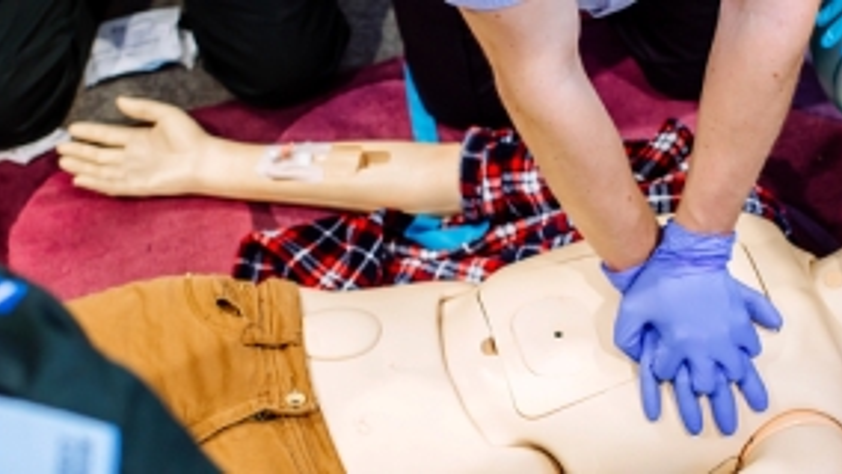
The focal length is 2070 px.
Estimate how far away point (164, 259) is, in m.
2.362
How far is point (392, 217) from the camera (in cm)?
231.6
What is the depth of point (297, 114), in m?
2.509
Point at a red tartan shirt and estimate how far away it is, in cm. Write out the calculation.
Position in the image: (484, 202)
Edges: (235, 274), (775, 197)
Size in pixels = √((775 - 235)² + (274 - 197)²) = 545 px
Actual size ≈ 60.0 cm
Distance = focal length · actual size / size in pixels = 2070 · 60.0 / 545 = 227.9 cm
